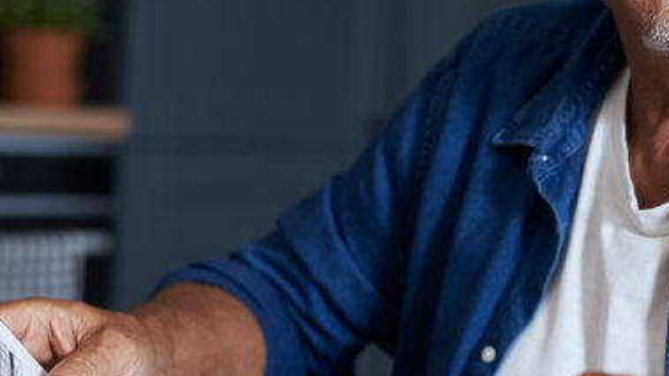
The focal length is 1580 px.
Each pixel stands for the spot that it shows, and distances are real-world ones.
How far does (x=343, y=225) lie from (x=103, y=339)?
0.43 meters

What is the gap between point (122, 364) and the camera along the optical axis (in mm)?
1253

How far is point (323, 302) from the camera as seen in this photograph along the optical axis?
1.60 meters

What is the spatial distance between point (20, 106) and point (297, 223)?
1.94m

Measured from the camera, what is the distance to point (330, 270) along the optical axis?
63.0 inches

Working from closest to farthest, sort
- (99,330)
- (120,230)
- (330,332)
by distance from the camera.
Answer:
1. (99,330)
2. (330,332)
3. (120,230)

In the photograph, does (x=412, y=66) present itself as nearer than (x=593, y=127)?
No

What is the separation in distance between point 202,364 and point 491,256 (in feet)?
0.91

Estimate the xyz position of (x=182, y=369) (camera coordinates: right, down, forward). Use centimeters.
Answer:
(-13, 15, 136)

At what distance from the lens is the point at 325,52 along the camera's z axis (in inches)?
146

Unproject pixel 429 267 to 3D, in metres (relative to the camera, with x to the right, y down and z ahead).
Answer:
(0.09, 0.08, 1.55)

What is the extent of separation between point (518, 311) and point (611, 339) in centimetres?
10

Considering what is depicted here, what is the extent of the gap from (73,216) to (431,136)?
6.35 ft

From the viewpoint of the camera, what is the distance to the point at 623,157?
144cm

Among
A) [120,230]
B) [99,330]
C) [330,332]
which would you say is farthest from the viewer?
[120,230]

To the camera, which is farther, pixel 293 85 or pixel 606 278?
pixel 293 85

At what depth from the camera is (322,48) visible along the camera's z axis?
3.71 m

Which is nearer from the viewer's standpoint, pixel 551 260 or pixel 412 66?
pixel 551 260

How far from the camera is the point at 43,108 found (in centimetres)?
343

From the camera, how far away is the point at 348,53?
148 inches

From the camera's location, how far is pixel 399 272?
5.33 feet

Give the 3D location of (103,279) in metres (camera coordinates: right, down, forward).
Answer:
(-0.49, 0.20, 3.48)

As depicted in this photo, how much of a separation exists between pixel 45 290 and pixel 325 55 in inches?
34.2
